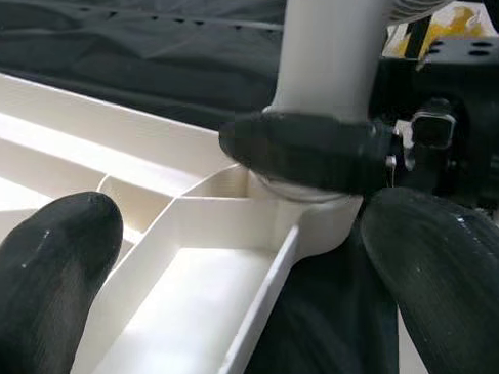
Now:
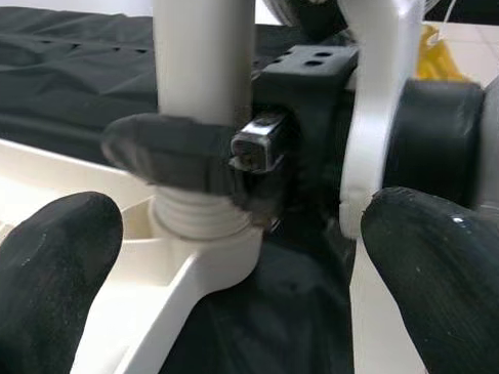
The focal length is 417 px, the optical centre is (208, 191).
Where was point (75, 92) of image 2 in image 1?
[117, 56]
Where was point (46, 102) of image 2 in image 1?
[89, 65]
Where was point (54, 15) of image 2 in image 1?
out of view
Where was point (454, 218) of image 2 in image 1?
on the gripper
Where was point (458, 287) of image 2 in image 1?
on the gripper
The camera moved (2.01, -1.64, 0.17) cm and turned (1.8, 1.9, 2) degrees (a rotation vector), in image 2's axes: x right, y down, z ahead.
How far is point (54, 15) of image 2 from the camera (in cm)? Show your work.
In image 1: out of view, so can't triangulate
Estimated depth ≈ 51.9 cm
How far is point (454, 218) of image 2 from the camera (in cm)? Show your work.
In image 1: it moves with the camera, so can't triangulate
Estimated depth ≈ 7.2 cm
